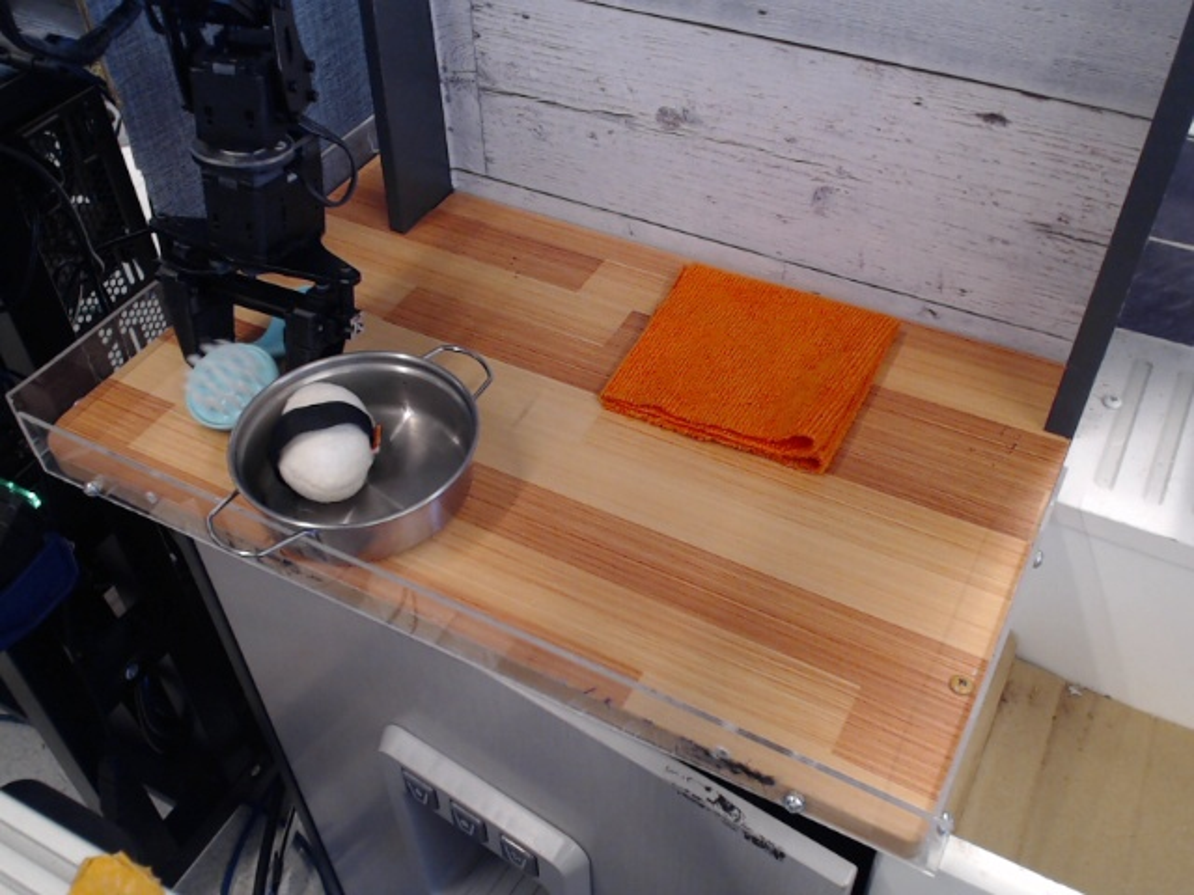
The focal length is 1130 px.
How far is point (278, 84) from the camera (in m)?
0.437
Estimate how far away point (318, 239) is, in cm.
49.5
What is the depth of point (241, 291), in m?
0.493
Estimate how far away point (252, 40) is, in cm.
46.1
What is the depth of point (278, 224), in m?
0.474
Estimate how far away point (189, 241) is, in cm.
48.5
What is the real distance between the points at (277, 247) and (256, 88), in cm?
6.9
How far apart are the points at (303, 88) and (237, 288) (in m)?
0.091
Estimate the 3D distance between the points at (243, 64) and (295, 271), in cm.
8.2
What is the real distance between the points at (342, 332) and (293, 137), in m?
0.084
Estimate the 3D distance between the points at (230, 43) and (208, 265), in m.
0.098
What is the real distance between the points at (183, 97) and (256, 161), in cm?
3.9
